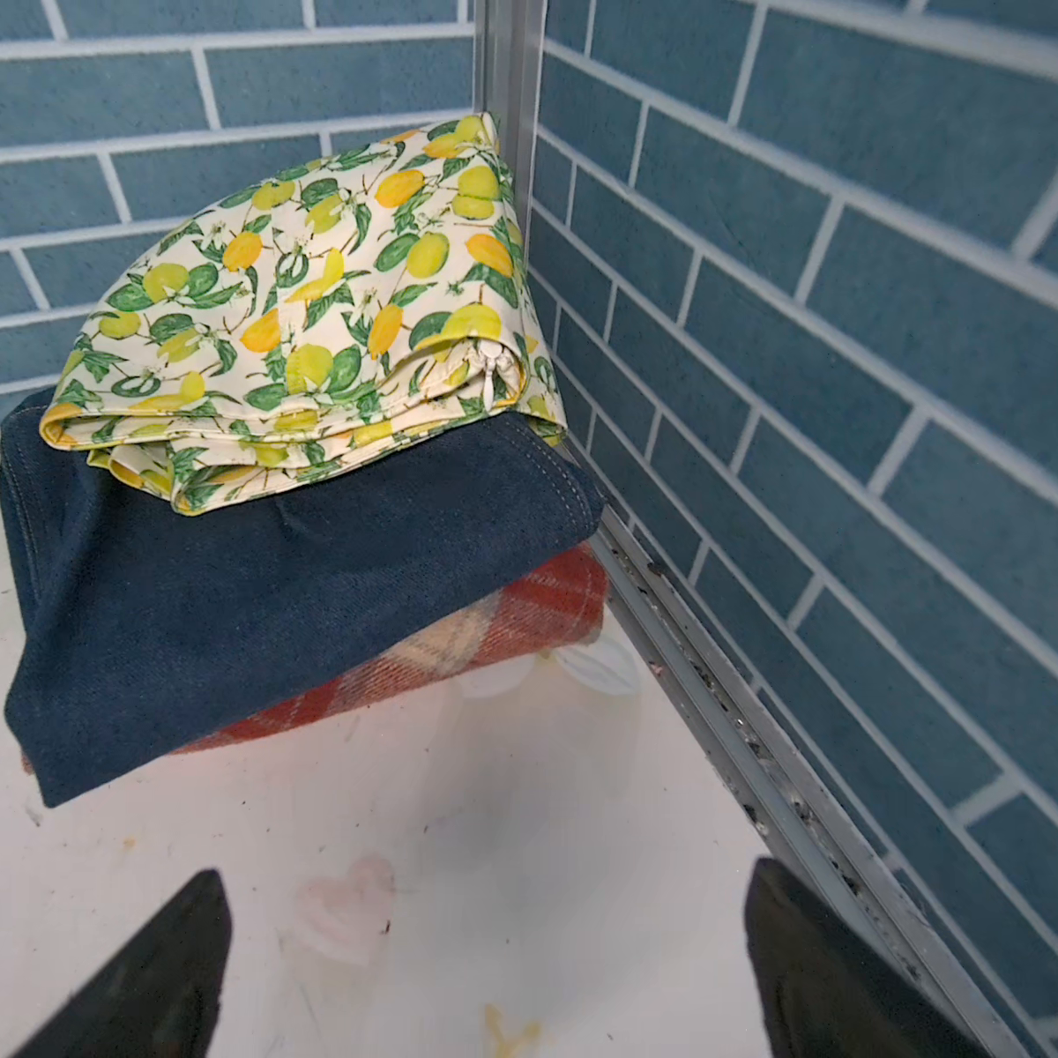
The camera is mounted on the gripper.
Operator: Dragging a cursor across the photo from the left edge to the right edge, which would it pass first, the rust-red plaid skirt near 443,659 or the dark blue denim skirt near 259,587?
Robot: the dark blue denim skirt
Operator: Which way, right or left in the camera view, would the rust-red plaid skirt near 443,659 need to slide to close the horizontal gap with the dark blue denim skirt near 259,587?
Robot: left
Operator: Looking at this photo's reflection in a mirror, which side of the picture is the lemon-print skirt near 315,311 on, right or left?
Robot: right
Operator: Laying a cloth over one half of the frame, right or left, which half leaves the lemon-print skirt near 315,311 covered?
Robot: left
